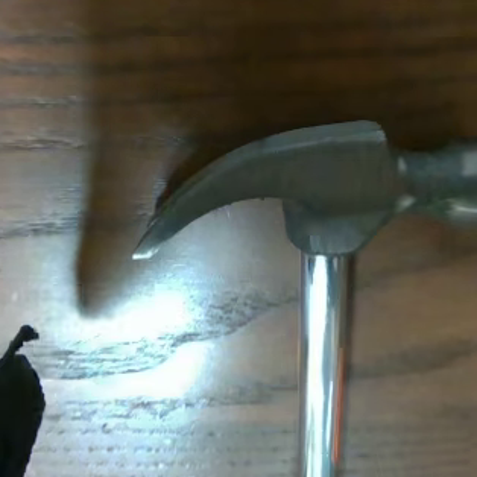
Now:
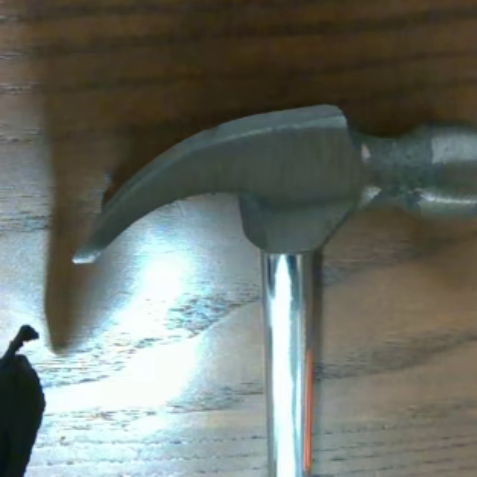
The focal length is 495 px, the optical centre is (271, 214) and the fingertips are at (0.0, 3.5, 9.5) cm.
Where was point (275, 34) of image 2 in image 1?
[319, 56]
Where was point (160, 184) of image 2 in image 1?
[214, 189]
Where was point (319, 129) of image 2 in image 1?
[360, 143]
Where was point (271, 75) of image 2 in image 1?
[313, 92]
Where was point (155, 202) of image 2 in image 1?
[209, 205]
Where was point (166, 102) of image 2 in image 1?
[216, 115]
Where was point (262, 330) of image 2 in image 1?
[298, 328]
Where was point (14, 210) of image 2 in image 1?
[74, 210]
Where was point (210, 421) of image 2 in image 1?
[242, 415]
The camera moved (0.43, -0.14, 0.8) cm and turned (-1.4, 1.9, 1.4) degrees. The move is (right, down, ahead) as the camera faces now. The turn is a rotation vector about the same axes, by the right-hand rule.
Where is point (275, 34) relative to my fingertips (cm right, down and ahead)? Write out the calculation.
In image 1: (319, 56)
Lens distortion: small
With the camera's turn undone = (319, 56) rotated by (1.4, -1.9, -1.4) degrees = (299, 42)
Parallax in x = 299 - 275 = 24 px
Pixels from centre = 299 - 271 = 28 px
Depth = (focal length · move right - pixels from centre · move ahead) / parallax = (495 · 0.43 - 28 · 0.8) / 24 = (212.85 - 22.4) / 24 = 190.45 / 24 = 7.9 cm
Right of the camera = (x - centre x) · depth / focal length = (275 - 271) · 7.9 / 495 = 0.1 cm
Down from the camera = (y - centre y) · depth / focal length = (34 - 214) · 7.9 / 495 = -2.9 cm
Offset = (right, down, depth) - fingertips = (0.1, -2.9, 7.9) - (0.0, 3.5, 9.5) = (0.1, -6.4, -1.6) cm
Between the fingers? no
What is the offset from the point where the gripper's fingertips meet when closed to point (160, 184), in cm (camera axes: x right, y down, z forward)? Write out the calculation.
In image 1: (214, 189)
Lens distortion: small
With the camera's turn undone = (214, 189) rotated by (1.4, -1.9, -1.4) degrees = (196, 178)
Parallax in x = 196 - 160 = 36 px
Pixels from centre = 196 - 271 = -75 px
Depth = (focal length · move right - pixels from centre · move ahead) / parallax = (495 · 0.43 - (-75) · 0.8) / 36 = (212.85 - (-60)) / 36 = 272.85 / 36 = 7.6 cm
Right of the camera = (x - centre x) · depth / focal length = (160 - 271) · 7.6 / 495 = -1.7 cm
Down from the camera = (y - centre y) · depth / focal length = (184 - 214) · 7.6 / 495 = -0.5 cm
Offset = (right, down, depth) - fingertips = (-1.7, -0.5, 7.6) - (0.0, 3.5, 9.5) = (-1.7, -4.0, -1.9) cm
Between the fingers? no
